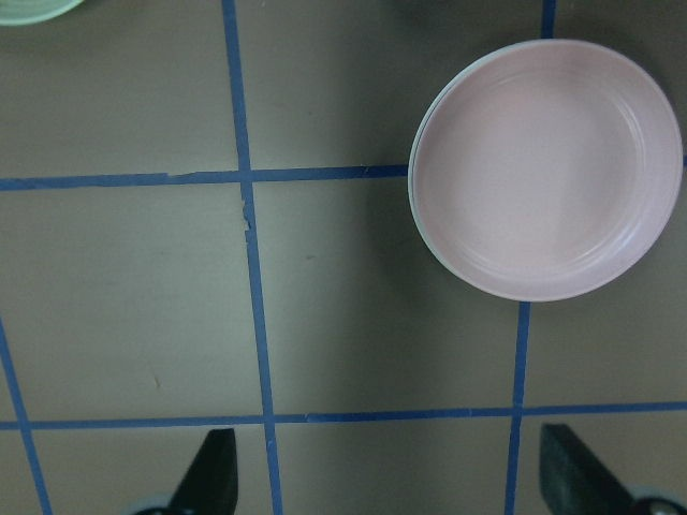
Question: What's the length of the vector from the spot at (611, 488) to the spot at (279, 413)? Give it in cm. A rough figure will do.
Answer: 40 centimeters

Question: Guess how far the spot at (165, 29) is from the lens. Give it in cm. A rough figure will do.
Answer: 38 centimeters

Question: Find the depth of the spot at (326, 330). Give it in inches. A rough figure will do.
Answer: 18 inches

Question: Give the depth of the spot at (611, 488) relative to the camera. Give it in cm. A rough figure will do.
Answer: 11 centimeters

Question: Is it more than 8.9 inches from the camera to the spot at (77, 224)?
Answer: Yes

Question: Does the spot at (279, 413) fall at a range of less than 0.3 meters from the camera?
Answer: No

